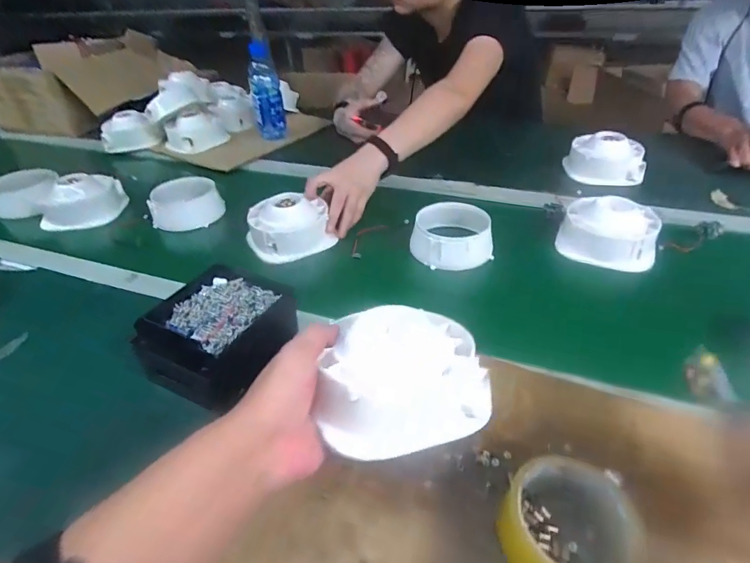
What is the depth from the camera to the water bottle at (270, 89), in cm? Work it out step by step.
Edge pixels: (256, 38), (274, 140)
True size across the view ≈ 24.6 cm
Size in pixels = sqrt((274 - 256)^2 + (140 - 38)^2) = 104 px
Focal length ≈ 440 px
Depth = focal length * true size / size in pixels = 440 * 24.6 / 104 = 104.1 cm
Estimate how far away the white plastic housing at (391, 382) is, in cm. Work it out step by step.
Edge pixels: (315, 388), (491, 387)
True size across the view ≈ 13.5 cm
Size in pixels = sqrt((491 - 315)^2 + (388 - 387)^2) = 176 px
Depth = focal length * true size / size in pixels = 440 * 13.5 / 176 = 33.8 cm
